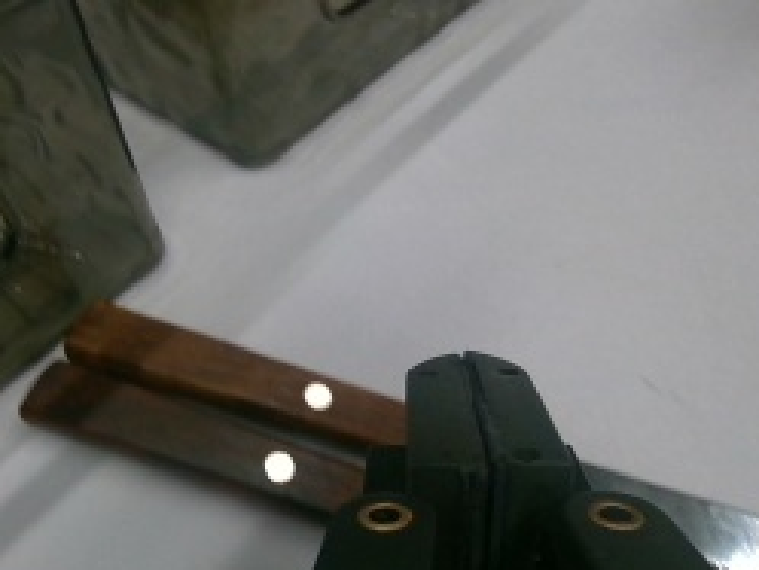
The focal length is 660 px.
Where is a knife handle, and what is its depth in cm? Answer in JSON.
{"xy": [163, 358], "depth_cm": 14.9}
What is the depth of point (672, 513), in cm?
14.2
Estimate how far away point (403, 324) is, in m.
0.17
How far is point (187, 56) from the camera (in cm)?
17.7
